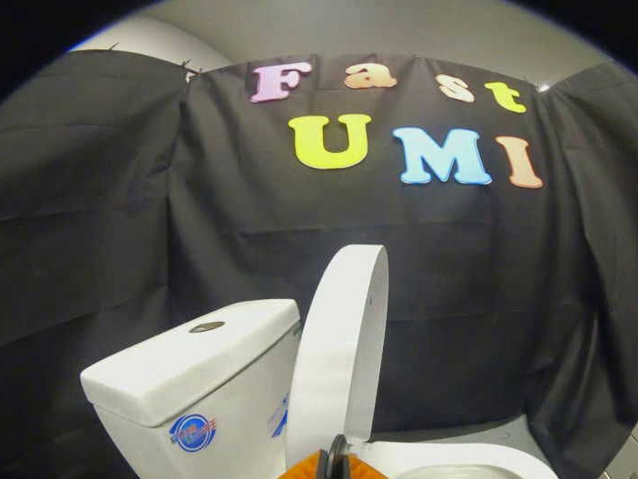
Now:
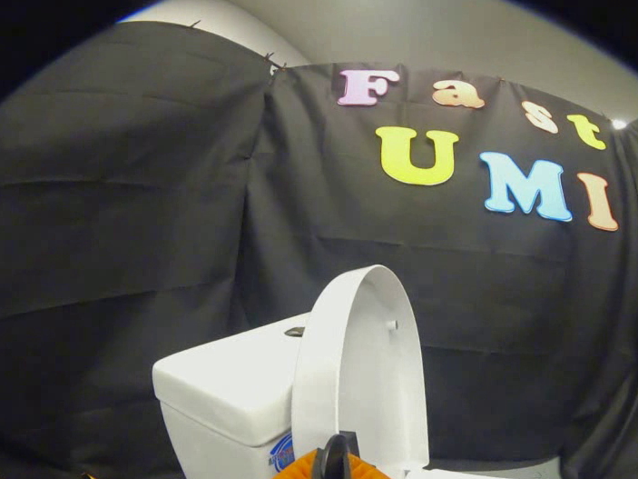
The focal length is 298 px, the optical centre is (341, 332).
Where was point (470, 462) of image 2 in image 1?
[428, 430]
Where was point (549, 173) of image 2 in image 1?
[465, 140]
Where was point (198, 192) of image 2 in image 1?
[122, 208]
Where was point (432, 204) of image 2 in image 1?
[349, 185]
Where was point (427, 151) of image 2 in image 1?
[341, 135]
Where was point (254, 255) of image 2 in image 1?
[184, 260]
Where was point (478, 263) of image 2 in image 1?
[400, 236]
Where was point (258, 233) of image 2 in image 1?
[184, 238]
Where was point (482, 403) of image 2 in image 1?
[429, 370]
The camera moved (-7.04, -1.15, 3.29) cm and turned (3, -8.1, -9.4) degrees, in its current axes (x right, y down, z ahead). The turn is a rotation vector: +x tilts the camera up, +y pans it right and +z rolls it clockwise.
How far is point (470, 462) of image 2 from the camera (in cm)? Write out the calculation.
Same point in image 1: (428, 430)
Lens distortion: too large to triangulate
Depth by eye ≈ 101.6 cm
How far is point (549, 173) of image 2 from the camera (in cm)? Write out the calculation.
Same point in image 1: (465, 140)
Lens distortion: too large to triangulate
Depth by eye ≈ 78.9 cm
